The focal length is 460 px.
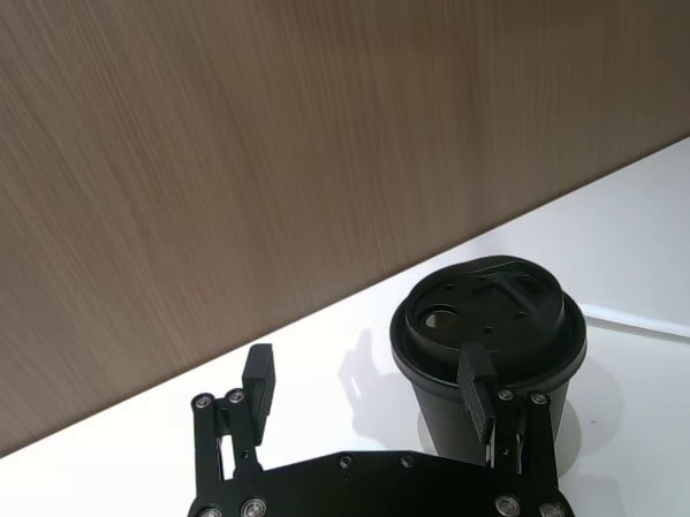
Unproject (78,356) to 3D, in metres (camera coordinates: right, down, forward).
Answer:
(-0.200, 0.074, 0.340)

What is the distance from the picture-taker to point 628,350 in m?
0.299

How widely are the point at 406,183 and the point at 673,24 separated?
356 millimetres

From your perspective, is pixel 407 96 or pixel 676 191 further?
pixel 676 191

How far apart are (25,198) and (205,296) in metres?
0.139

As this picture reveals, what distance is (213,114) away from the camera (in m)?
0.320

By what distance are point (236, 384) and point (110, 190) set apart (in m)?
0.169

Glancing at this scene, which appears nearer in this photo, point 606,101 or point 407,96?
point 407,96

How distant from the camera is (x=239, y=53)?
0.313 meters

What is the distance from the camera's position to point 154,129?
0.307 m

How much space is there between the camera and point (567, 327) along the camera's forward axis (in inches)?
7.52

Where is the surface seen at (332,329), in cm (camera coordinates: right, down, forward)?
(-1.1, 6.1, 38.9)

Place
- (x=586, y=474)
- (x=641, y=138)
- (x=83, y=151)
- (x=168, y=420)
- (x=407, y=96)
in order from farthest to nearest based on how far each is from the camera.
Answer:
(x=641, y=138) → (x=407, y=96) → (x=168, y=420) → (x=83, y=151) → (x=586, y=474)

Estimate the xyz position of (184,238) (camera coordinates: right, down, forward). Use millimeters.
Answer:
(-121, -15, 343)

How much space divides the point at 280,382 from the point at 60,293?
169 millimetres

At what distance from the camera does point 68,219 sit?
0.303 meters

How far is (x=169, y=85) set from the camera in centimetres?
30.1

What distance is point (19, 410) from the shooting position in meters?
0.334

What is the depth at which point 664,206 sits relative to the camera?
1.471 feet

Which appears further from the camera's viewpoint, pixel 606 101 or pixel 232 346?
pixel 606 101

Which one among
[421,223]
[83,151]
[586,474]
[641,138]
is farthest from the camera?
[641,138]

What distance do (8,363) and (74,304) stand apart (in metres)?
0.060

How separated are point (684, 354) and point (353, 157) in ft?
0.903
